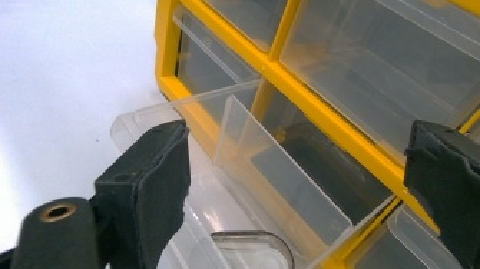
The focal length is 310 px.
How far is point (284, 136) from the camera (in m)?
0.23
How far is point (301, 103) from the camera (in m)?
0.20
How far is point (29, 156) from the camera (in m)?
0.24
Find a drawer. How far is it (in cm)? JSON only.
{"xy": [404, 60], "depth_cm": 15.6}
